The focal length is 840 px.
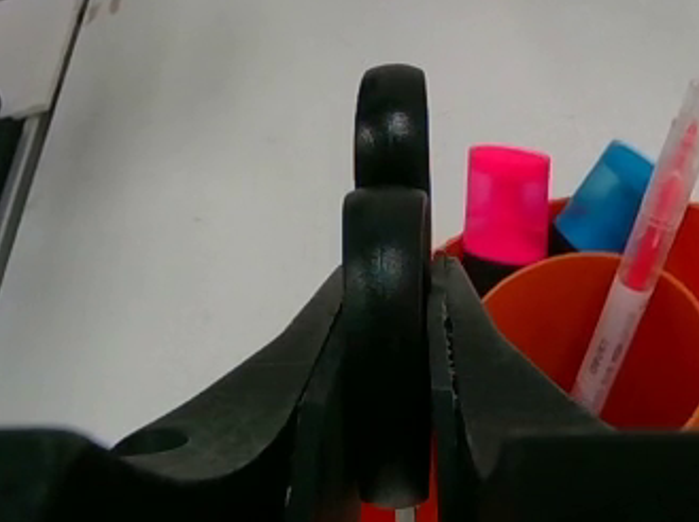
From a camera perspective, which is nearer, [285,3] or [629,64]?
[629,64]

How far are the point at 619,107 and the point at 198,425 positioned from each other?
0.379m

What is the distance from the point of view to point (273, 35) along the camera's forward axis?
0.567 metres

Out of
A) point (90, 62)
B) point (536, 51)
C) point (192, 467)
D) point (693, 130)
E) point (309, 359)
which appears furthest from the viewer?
point (90, 62)

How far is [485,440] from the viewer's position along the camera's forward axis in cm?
7.2

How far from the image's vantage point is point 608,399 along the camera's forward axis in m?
0.224

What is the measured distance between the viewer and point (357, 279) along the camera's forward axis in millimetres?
110

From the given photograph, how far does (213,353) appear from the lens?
40.1 cm

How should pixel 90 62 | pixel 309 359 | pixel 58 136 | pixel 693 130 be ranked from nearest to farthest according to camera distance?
1. pixel 309 359
2. pixel 693 130
3. pixel 58 136
4. pixel 90 62

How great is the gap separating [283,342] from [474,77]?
389mm

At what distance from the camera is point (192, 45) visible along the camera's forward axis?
59.2 centimetres

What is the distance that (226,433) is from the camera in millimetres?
78

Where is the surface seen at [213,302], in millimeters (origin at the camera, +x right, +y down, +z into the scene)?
(-65, 19, 421)

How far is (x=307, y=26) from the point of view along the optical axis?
56.0 centimetres

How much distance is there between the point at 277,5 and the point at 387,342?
0.524 m

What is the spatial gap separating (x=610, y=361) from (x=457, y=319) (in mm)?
117

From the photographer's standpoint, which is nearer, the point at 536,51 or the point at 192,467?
the point at 192,467

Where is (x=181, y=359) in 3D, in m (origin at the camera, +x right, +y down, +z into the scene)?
(-0.077, 0.045, 0.404)

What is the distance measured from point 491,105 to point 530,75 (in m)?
0.030

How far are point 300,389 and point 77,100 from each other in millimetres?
546

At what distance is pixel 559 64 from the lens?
17.77 inches

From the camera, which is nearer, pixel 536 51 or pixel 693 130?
pixel 693 130

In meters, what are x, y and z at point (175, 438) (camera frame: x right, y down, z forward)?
(-0.015, 0.015, 0.077)
